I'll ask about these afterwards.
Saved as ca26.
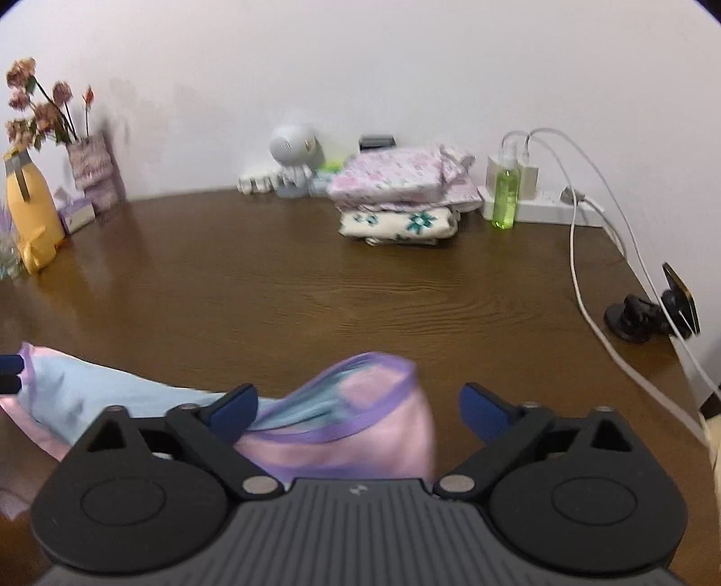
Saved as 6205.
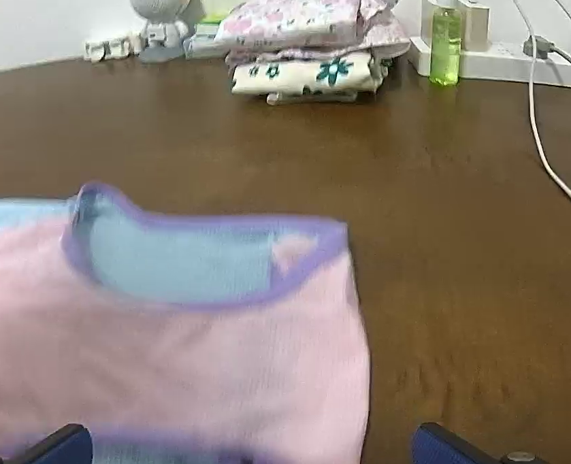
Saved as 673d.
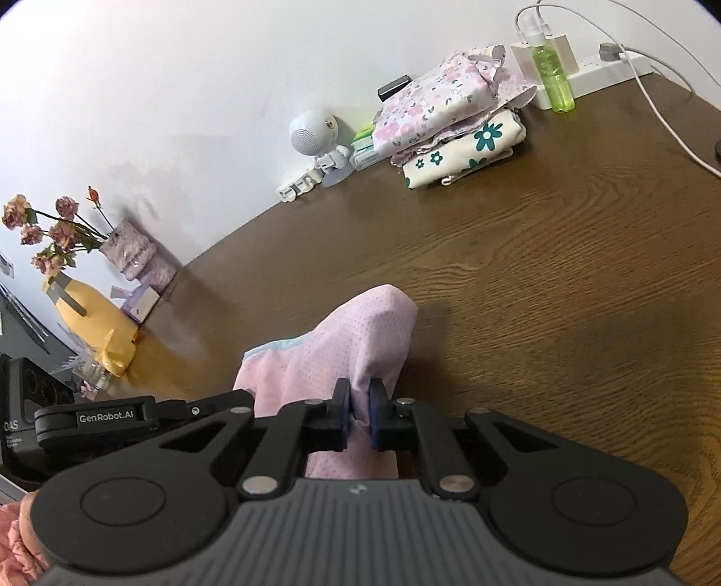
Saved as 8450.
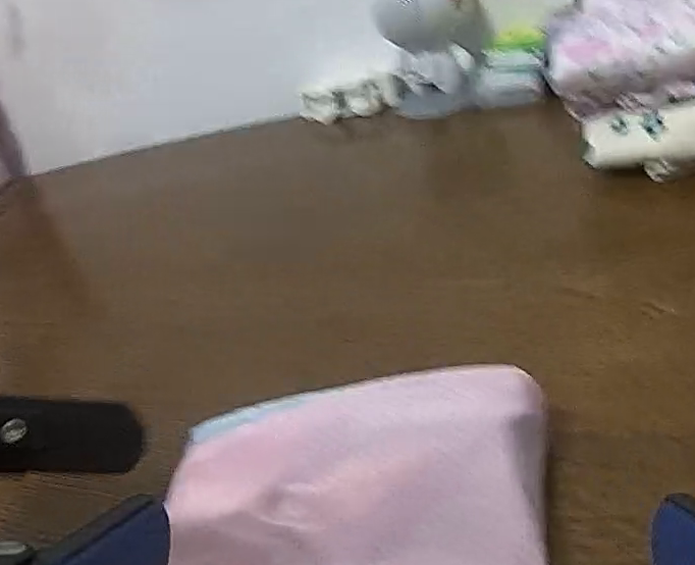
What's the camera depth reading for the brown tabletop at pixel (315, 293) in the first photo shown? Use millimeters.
approximately 351 millimeters

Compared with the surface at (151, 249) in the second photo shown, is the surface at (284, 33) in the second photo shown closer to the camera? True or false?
false

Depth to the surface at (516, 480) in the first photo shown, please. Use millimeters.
approximately 55 millimeters

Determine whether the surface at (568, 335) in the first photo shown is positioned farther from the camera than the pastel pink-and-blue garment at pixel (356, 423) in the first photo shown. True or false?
true

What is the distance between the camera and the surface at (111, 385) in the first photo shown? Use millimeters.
approximately 250 millimeters

